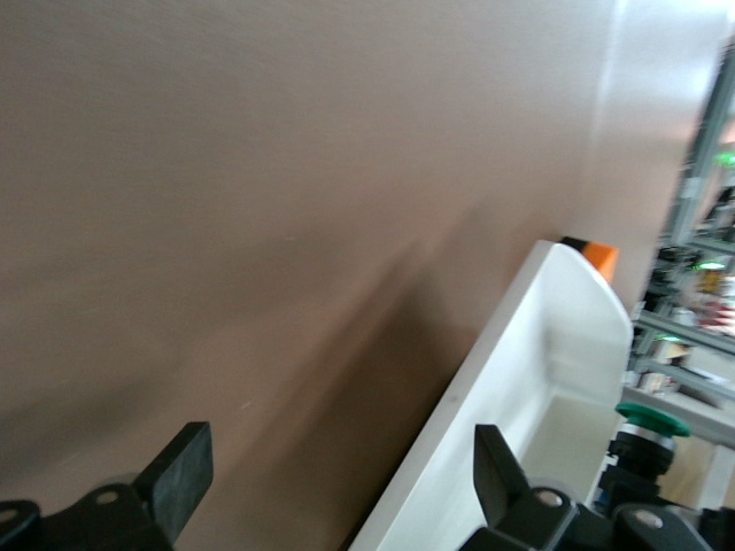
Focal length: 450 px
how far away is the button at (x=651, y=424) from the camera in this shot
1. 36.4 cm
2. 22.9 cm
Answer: 1
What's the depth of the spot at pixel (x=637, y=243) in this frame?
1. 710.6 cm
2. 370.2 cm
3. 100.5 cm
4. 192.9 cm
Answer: 3
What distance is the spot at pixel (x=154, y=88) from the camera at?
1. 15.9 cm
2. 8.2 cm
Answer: 1
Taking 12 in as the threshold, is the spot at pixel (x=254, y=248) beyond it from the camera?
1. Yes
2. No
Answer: 2
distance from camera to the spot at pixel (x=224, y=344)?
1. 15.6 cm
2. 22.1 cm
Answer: 2
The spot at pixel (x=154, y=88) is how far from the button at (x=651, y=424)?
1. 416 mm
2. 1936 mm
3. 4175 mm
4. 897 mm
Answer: 1
